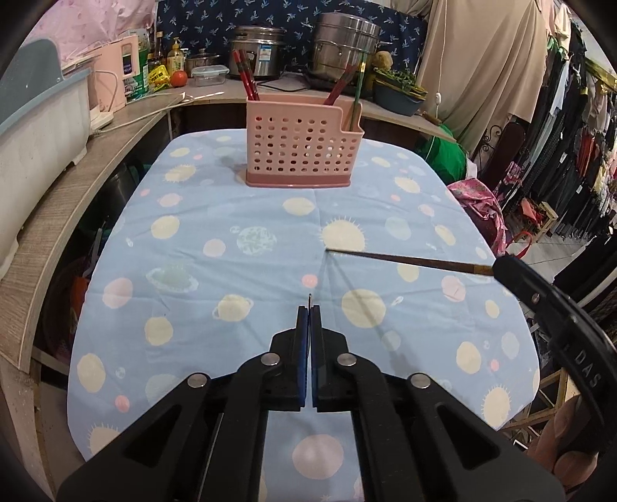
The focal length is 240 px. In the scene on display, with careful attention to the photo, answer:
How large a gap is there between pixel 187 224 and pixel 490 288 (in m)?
0.49

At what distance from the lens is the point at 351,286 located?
0.28m

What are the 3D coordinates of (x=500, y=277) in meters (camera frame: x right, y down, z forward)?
(0.122, 0.017, 0.115)

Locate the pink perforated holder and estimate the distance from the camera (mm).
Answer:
[301, 154], 346 mm

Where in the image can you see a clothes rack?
(579, 154)

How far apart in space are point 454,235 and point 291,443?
1.348 feet

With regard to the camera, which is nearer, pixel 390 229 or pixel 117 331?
pixel 117 331

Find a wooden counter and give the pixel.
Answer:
(77, 185)

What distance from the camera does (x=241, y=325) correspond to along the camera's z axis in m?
0.23

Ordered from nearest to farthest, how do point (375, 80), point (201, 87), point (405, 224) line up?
point (405, 224), point (201, 87), point (375, 80)

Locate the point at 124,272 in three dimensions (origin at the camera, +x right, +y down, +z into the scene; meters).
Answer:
(-0.237, 0.028, 0.236)

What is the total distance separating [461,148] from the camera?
112.5 centimetres

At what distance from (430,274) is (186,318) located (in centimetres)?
32.1

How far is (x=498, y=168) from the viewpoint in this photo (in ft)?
3.48

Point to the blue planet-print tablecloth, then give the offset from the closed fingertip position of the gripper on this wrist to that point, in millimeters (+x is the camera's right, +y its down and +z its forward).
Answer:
[231, 270], offset (-92, -11, 139)

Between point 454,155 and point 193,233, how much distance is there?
1.18 meters

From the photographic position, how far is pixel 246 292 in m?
0.26

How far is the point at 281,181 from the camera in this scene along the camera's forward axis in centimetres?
37.9

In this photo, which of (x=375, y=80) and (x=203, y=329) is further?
(x=375, y=80)

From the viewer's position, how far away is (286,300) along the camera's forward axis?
0.26 m

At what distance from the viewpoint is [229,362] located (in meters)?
0.20
